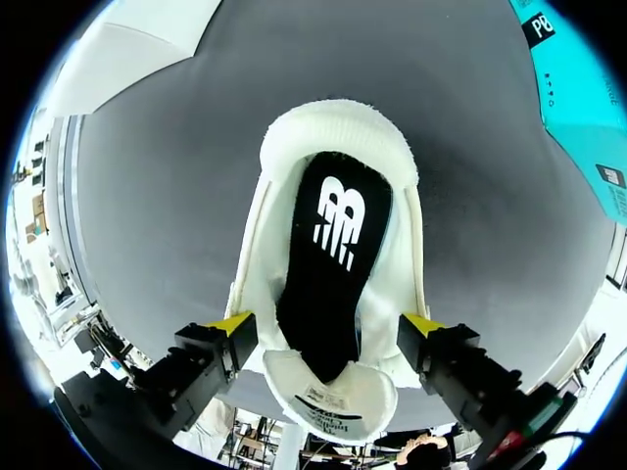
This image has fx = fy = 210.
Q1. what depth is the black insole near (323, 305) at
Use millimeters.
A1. 148 mm

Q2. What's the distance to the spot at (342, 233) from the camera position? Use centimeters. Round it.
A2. 13 cm

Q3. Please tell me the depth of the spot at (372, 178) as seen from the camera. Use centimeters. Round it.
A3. 11 cm

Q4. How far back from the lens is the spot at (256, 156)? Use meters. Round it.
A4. 0.16 m

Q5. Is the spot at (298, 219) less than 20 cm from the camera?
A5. Yep

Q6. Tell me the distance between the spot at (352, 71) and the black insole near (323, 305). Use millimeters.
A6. 187 mm

